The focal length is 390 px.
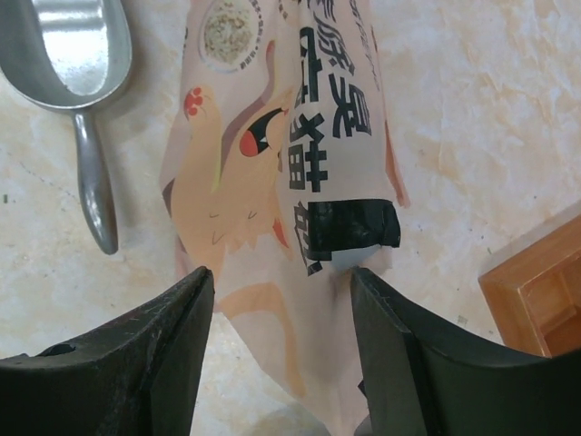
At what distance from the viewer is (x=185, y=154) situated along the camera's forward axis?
249 mm

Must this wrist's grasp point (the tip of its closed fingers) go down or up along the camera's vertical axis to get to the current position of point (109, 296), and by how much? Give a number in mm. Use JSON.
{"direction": "down", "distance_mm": 37}

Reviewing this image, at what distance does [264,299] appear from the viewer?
0.174 metres

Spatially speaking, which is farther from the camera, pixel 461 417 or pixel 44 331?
pixel 44 331

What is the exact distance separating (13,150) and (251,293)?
0.219 meters

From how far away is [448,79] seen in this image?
357mm

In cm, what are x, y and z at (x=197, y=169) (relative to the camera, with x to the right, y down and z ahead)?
(-5.6, -2.9, 23.7)

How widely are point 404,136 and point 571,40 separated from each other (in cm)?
21.4

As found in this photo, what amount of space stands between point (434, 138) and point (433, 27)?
0.100 metres

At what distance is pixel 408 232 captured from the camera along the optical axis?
13.78 inches

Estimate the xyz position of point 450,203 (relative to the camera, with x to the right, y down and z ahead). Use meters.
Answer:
(0.148, -0.014, 0.360)

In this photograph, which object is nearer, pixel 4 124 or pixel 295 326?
pixel 295 326

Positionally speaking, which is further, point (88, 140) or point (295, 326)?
point (88, 140)

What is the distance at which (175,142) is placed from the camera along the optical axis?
0.262 meters

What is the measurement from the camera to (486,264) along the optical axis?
37.0 cm

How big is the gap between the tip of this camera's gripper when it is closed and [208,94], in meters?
0.146

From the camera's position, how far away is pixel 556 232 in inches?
15.05

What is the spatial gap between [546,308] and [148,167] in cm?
39.3

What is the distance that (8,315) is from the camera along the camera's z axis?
0.915 feet

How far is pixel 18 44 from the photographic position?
0.261 meters

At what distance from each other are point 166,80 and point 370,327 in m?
0.261

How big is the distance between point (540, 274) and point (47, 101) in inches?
15.50

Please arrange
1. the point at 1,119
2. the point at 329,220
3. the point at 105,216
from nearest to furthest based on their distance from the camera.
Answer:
1. the point at 329,220
2. the point at 105,216
3. the point at 1,119

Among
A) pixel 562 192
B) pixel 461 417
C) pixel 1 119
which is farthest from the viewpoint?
pixel 562 192

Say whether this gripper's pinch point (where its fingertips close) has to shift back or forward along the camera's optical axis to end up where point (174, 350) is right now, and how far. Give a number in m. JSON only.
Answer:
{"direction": "back", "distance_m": 0.053}

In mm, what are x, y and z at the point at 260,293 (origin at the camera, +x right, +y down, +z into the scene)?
(-13, 34, 176)

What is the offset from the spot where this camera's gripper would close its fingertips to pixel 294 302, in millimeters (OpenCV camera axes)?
(4, 13, 11)
